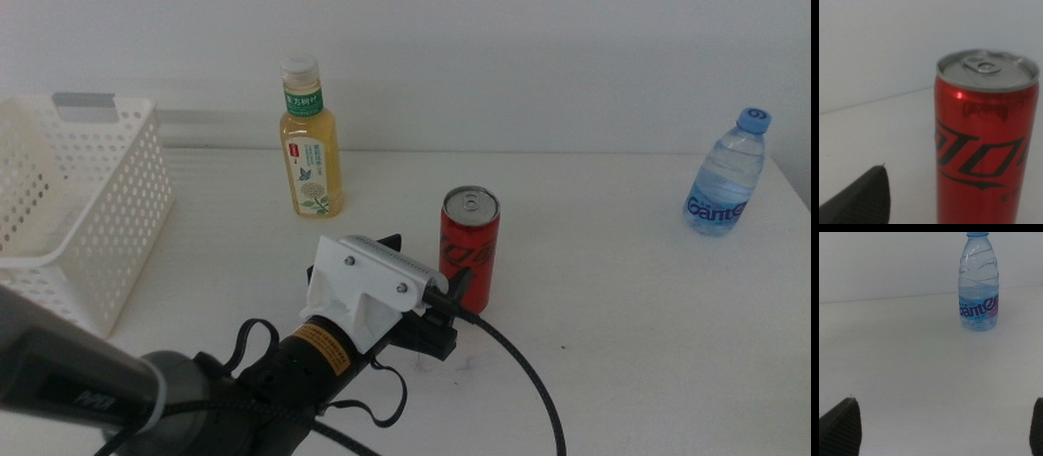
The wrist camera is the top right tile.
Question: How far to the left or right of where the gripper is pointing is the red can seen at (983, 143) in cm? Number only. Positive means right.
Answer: 0.6

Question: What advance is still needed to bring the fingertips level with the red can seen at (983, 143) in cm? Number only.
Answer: 4.5

